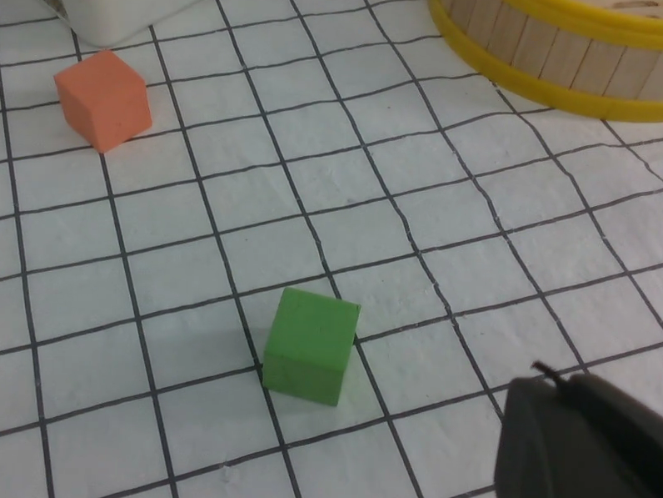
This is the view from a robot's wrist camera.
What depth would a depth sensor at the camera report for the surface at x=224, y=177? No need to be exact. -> Estimated at 44 centimeters.
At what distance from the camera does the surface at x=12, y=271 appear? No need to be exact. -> Maybe 38 centimeters.
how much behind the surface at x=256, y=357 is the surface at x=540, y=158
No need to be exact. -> About 11 centimeters.
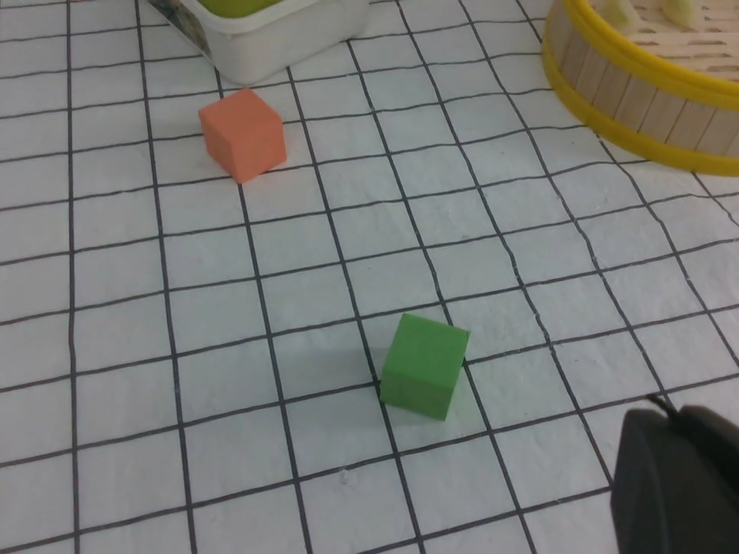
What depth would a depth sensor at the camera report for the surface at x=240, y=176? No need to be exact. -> Estimated at 46 centimeters.
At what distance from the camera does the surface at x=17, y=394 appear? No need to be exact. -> Maybe 36 centimeters.
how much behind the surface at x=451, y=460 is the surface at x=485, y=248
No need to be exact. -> About 9 centimeters.
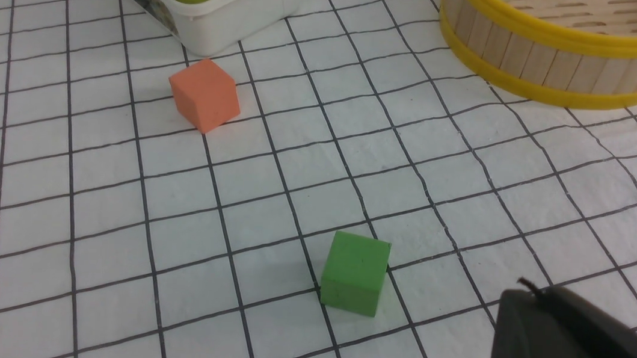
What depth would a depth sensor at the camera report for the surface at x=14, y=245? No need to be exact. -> Estimated at 38 centimeters.
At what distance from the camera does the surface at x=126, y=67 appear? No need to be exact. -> Maybe 50 centimeters.
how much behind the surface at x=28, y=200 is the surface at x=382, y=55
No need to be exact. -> About 12 centimeters.
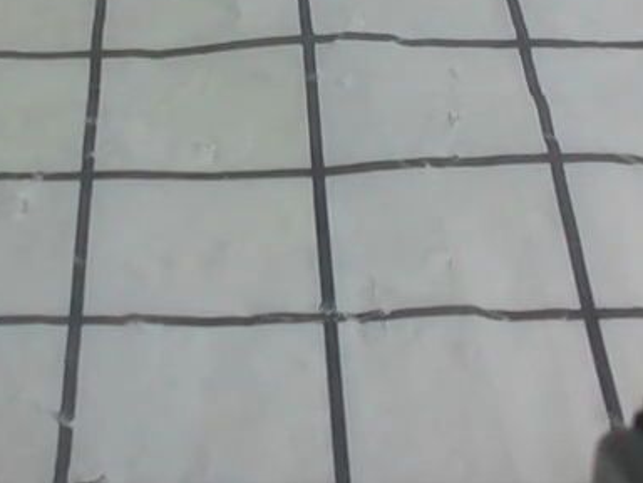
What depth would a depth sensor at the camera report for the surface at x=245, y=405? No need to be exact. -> Estimated at 27 centimeters.
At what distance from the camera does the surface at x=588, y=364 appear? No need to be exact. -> Maybe 28 centimeters.
